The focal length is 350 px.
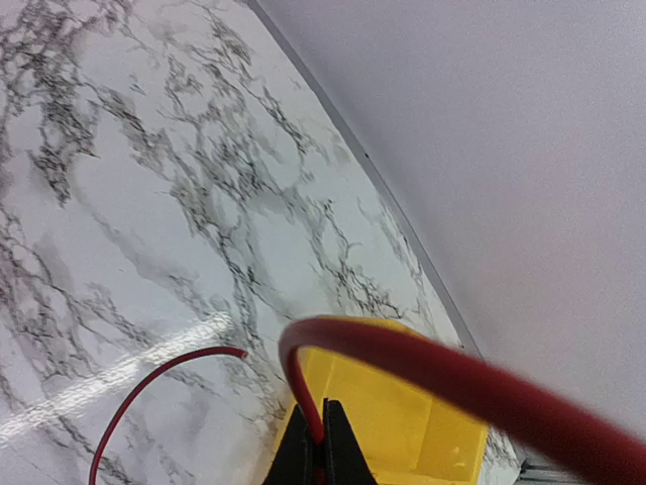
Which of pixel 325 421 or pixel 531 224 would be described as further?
pixel 531 224

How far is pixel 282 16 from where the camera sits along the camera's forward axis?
0.45 meters

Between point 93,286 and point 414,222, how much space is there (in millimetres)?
358

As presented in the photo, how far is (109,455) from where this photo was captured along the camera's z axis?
193 mm

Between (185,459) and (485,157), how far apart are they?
388 mm

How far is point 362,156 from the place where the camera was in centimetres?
43.2

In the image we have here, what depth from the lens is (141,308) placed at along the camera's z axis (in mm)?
247

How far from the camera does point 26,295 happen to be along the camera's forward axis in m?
0.20

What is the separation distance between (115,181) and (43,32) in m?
0.25

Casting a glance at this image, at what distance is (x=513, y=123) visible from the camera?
0.29 meters

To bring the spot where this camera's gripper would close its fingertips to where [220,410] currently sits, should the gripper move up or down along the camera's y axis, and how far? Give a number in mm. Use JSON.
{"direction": "down", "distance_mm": 83}

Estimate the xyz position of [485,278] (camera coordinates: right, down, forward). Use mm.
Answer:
(200, 45, 375)

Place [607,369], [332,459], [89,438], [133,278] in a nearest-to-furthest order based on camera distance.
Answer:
[332,459] < [89,438] < [133,278] < [607,369]

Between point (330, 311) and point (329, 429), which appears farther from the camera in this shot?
point (330, 311)

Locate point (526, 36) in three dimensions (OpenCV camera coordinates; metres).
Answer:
(0.192, -0.184, 0.239)

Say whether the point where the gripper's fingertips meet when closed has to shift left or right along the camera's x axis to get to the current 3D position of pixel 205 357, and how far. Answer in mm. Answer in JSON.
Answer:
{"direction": "left", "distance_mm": 88}

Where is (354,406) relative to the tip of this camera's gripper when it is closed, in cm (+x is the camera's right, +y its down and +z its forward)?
(3.6, 10.1, 20.1)

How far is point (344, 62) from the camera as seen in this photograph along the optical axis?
406 millimetres

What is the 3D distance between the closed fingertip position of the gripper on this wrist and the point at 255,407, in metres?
0.19

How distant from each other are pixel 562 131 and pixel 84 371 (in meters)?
0.45

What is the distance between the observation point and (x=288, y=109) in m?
0.39

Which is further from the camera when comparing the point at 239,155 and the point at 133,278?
the point at 239,155

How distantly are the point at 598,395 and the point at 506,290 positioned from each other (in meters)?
0.18

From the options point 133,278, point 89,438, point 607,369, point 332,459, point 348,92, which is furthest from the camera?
point 348,92

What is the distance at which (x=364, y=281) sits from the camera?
1.161 feet

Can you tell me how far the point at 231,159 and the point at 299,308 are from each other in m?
0.16

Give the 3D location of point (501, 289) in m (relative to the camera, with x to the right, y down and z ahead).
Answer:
(0.216, 0.058, 0.362)
